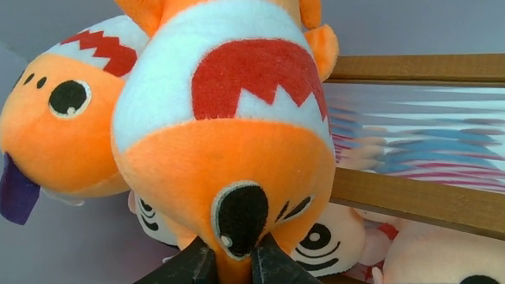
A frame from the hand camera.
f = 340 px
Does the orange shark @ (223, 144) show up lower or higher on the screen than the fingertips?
higher

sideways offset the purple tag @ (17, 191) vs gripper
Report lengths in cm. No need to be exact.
left by 13

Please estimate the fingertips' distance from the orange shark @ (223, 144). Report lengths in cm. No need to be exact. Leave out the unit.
6

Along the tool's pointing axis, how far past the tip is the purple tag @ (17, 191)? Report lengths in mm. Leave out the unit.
36

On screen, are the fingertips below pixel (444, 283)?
no

